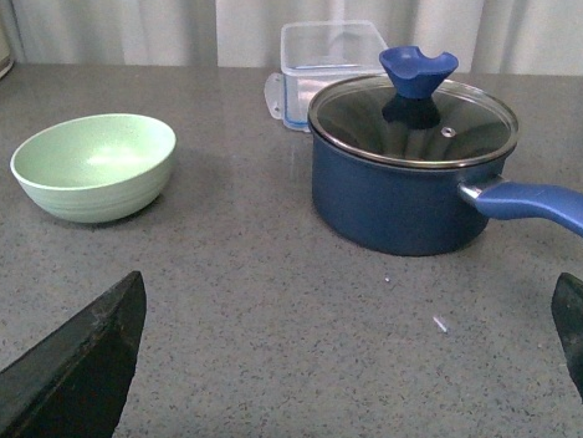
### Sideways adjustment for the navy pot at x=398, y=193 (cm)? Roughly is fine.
6 to the right

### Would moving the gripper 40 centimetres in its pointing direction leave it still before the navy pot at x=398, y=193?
No

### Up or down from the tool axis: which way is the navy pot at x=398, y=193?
down

